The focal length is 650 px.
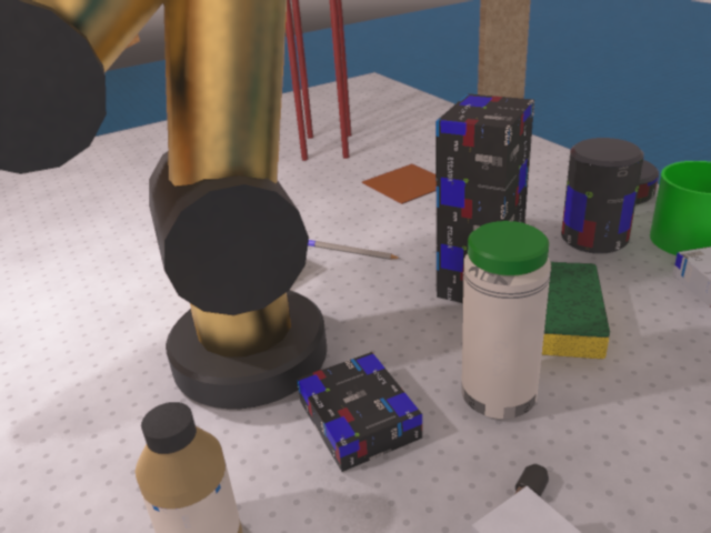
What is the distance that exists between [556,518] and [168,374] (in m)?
0.362

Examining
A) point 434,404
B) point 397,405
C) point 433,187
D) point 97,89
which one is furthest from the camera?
point 433,187

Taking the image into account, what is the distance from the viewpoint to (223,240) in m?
0.479

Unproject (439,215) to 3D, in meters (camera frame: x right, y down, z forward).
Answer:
(0.080, -0.048, 0.622)

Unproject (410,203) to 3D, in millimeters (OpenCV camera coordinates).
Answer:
(72, -83, 861)

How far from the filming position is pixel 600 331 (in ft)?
1.841

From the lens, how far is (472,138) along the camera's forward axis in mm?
566

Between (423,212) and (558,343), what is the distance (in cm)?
31.0

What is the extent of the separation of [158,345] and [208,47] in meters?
0.317

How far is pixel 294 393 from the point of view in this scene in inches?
22.30

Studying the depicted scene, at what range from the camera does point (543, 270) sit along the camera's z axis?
459mm

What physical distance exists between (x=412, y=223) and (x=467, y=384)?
0.327m

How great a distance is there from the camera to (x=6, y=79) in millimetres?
402

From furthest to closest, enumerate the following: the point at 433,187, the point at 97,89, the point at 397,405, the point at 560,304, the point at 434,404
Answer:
the point at 433,187 > the point at 560,304 > the point at 434,404 > the point at 397,405 > the point at 97,89

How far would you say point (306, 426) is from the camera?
53.2 centimetres

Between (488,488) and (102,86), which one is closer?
(102,86)

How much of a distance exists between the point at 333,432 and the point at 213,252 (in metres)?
0.160

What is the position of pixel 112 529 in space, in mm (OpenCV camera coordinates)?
(-171, 185, 461)

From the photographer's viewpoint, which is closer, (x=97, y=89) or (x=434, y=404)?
(x=97, y=89)

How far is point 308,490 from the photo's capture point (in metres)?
0.478

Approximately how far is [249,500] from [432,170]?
59.5cm

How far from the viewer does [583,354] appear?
1.888 feet

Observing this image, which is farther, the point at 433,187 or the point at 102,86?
the point at 433,187
